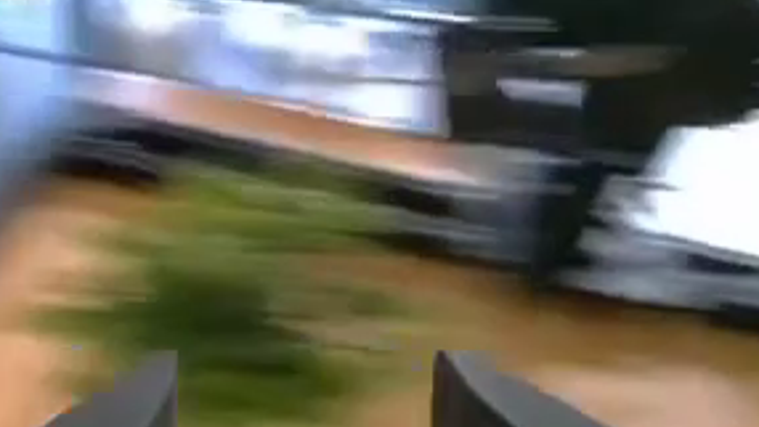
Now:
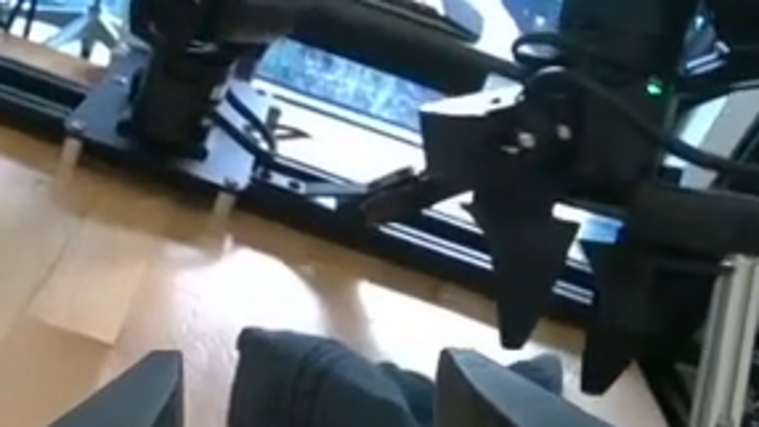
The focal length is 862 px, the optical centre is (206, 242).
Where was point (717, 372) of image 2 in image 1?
out of view
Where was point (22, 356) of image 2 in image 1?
out of view
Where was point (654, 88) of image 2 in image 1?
out of view
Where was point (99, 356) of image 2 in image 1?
out of view
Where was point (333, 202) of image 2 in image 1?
out of view
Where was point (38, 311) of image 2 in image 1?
out of view
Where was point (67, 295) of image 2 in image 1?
out of view
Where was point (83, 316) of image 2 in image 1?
out of view
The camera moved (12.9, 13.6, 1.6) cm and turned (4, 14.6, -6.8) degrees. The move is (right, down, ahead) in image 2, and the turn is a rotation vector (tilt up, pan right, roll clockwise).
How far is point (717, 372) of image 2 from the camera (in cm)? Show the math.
Same point in image 1: out of view, so can't triangulate
Depth: about 54.6 cm
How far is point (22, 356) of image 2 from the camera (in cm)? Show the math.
Same point in image 1: out of view, so can't triangulate
Depth: about 39.0 cm
